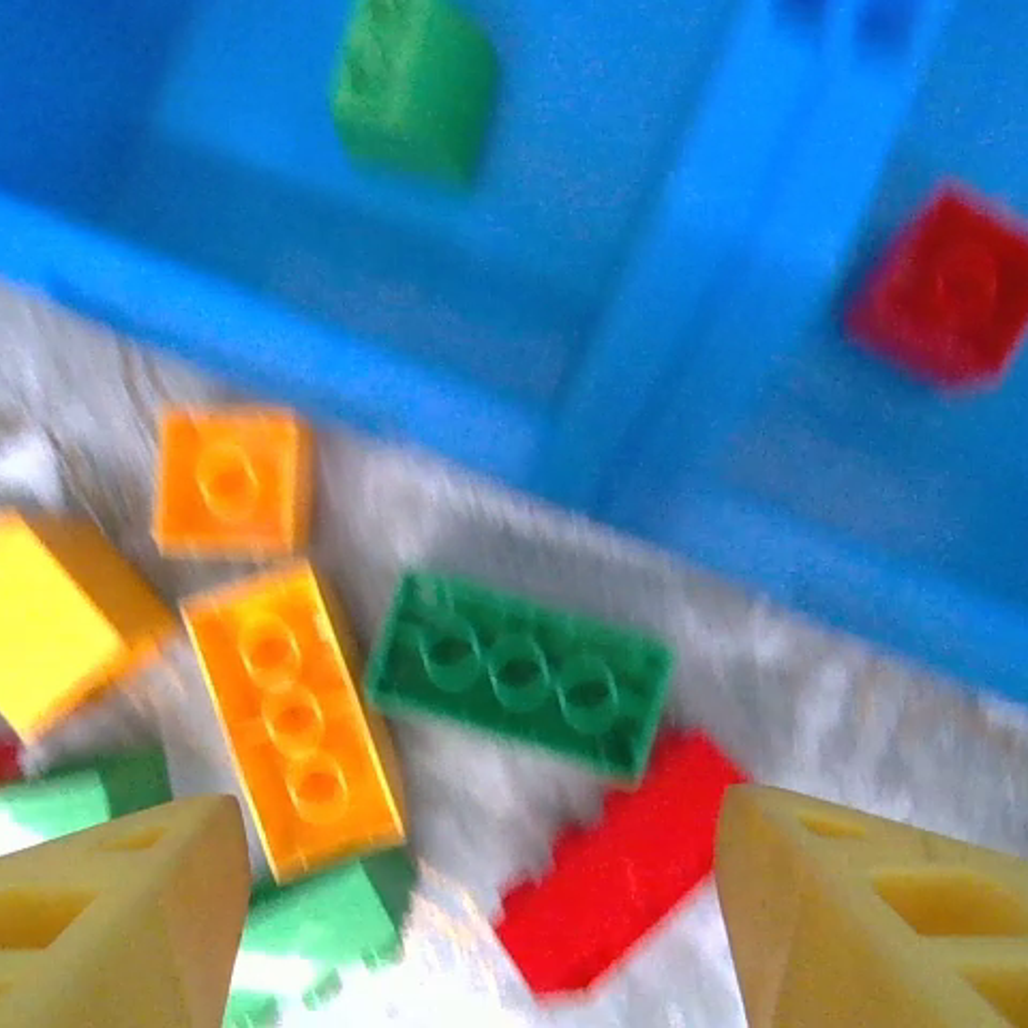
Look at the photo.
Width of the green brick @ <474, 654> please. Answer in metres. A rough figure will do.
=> 0.03 m
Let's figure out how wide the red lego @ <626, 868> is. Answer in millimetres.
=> 24 mm
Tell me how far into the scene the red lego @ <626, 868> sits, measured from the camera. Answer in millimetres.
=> 175 mm
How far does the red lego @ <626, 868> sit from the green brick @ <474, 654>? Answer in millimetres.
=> 55 mm
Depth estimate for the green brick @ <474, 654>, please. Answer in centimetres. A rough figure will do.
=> 19 cm
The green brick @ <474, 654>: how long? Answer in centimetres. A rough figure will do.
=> 6 cm
